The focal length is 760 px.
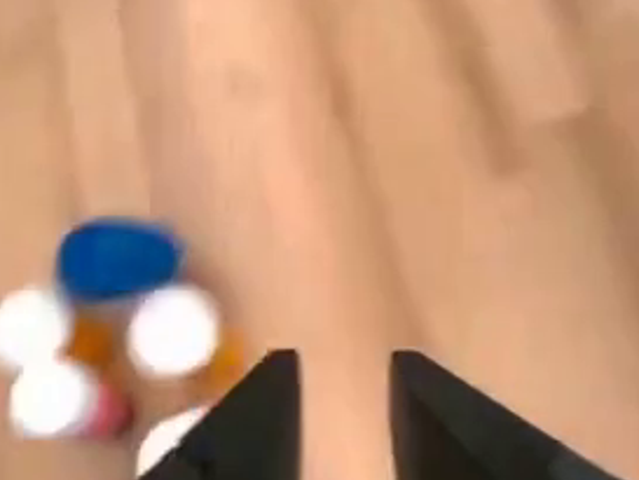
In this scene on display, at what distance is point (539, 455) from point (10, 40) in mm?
558

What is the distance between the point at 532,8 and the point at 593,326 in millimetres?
204

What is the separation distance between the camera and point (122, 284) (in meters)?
0.383

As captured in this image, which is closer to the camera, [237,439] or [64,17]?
[237,439]

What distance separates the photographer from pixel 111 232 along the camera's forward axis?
0.381m

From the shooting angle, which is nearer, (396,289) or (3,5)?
(396,289)

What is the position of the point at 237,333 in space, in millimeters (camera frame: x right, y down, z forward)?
(-49, 55, 447)

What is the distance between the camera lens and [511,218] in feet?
1.453

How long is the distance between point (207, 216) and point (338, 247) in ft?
0.282

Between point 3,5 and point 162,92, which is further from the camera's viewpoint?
point 3,5

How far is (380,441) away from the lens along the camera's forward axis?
1.359ft

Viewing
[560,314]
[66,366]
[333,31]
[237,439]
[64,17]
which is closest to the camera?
[237,439]

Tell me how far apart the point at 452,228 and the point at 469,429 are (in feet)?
1.219

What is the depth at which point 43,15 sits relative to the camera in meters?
0.549

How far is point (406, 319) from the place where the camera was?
0.434 m

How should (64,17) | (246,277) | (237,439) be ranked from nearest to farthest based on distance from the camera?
(237,439), (246,277), (64,17)

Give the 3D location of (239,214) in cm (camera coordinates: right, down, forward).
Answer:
(-5.0, -1.6, 47.2)

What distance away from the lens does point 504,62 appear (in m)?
0.476

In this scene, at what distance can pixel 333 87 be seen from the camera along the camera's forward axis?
0.489 meters

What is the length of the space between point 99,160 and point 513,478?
0.467 m

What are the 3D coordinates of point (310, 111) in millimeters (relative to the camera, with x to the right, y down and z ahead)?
(-7, -82, 487)

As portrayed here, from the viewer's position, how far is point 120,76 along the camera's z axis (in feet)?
1.707

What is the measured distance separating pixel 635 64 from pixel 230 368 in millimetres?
299
